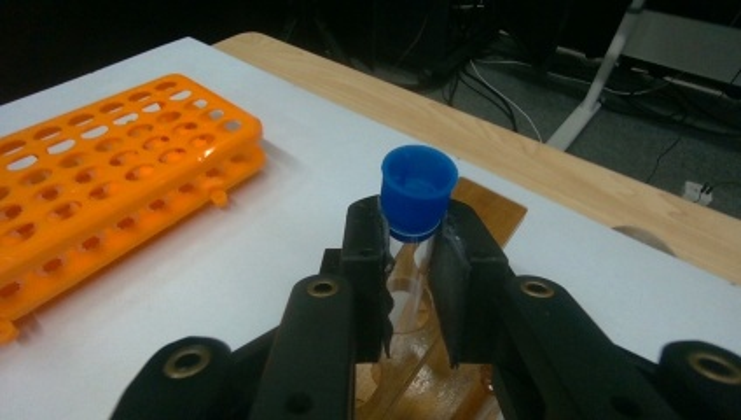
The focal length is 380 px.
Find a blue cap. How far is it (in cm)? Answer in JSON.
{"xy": [420, 170], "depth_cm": 7.3}
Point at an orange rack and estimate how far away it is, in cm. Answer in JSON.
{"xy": [114, 168], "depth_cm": 24.1}
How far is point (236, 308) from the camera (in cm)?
22.9
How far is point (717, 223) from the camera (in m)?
0.306
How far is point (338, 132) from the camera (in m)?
0.353
